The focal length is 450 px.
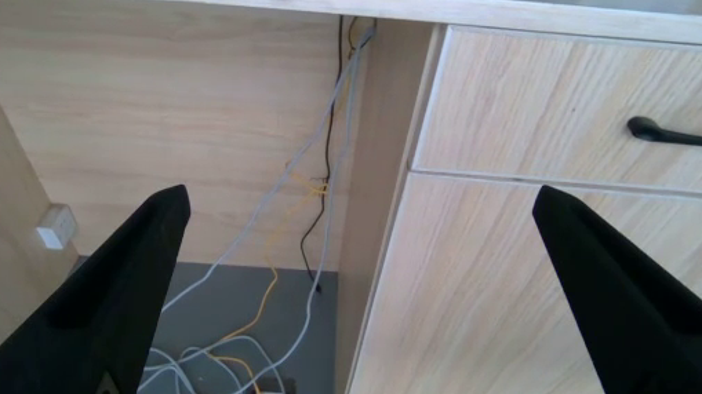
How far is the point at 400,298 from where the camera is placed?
1.650ft

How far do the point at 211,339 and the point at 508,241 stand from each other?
2.899 feet

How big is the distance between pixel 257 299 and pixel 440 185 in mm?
905

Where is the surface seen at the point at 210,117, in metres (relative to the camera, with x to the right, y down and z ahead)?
(-0.283, -0.157, 0.937)

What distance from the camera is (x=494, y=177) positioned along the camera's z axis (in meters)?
0.377

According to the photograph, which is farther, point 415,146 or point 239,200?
point 239,200

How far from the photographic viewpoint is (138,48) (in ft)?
2.764

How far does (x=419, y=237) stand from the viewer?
0.432 meters

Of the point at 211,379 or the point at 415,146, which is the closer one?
the point at 415,146

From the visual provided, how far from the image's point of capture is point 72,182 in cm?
106.7

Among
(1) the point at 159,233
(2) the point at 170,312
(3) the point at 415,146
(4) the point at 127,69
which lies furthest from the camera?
(2) the point at 170,312

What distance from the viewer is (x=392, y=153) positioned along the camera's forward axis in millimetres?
437

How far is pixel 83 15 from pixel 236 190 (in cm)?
45.0

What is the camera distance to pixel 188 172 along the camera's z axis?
1.039 m

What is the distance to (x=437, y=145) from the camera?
0.354 meters

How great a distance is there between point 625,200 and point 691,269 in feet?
0.445

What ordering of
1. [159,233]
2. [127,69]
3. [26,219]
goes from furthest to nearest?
[26,219]
[127,69]
[159,233]

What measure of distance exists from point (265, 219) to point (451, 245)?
0.760 meters

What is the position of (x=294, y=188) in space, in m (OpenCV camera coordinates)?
(-0.128, -0.017, 1.057)

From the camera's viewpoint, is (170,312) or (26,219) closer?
(26,219)

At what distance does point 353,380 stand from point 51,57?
792mm

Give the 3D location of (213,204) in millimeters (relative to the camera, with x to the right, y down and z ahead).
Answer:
(-330, 21, 1104)

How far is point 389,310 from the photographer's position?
524 millimetres
